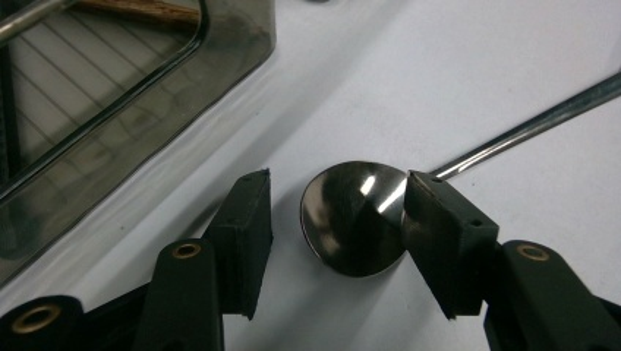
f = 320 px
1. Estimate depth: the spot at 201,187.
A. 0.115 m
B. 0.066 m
A
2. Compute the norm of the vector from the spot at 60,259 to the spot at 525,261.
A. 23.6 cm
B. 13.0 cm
B
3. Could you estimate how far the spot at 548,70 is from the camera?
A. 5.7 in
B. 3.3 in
A
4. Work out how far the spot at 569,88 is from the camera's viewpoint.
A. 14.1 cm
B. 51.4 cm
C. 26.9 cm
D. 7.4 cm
A
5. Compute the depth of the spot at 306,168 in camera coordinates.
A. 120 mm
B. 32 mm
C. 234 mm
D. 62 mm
A
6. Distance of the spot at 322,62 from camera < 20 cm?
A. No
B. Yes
B
